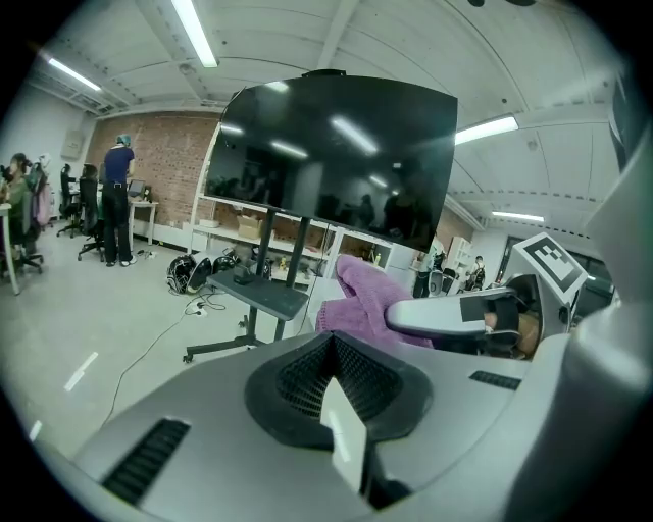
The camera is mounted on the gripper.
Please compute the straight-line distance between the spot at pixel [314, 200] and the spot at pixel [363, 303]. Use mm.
552 millimeters
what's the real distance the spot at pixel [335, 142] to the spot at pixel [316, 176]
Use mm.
163 millimeters
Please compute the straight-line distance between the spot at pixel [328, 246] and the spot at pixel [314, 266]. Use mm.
454 millimeters
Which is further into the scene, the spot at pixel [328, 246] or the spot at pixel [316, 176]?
the spot at pixel [328, 246]
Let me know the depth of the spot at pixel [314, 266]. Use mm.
2861 millimeters
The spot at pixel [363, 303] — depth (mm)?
127 millimeters
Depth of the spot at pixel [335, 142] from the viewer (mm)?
533 millimeters
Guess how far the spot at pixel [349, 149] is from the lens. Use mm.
526 millimeters
